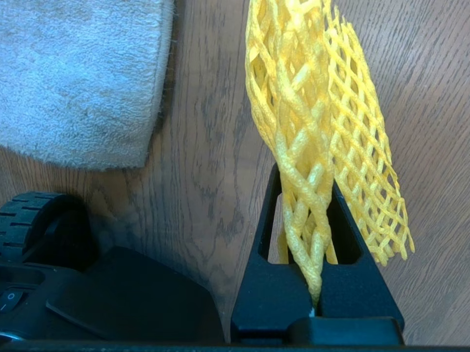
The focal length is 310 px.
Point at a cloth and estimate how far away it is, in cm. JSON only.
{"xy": [64, 59], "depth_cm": 37.0}
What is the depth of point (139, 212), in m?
0.49
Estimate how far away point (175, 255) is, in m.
0.53
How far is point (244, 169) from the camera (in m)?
0.45
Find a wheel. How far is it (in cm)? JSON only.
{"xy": [16, 228], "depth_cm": 37.8}
